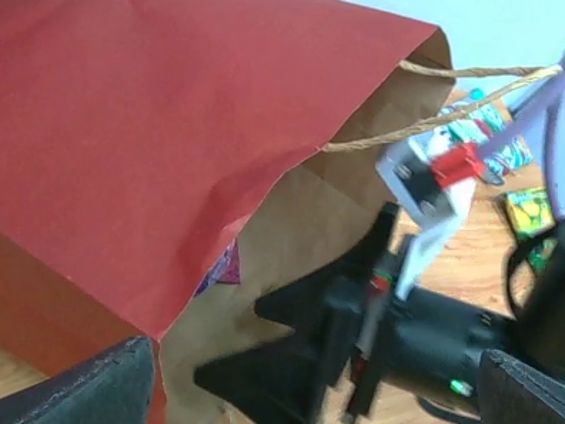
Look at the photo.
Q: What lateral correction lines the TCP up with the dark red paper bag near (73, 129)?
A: left: 0.112 metres
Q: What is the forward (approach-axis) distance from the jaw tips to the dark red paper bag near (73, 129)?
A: about 0.132 metres
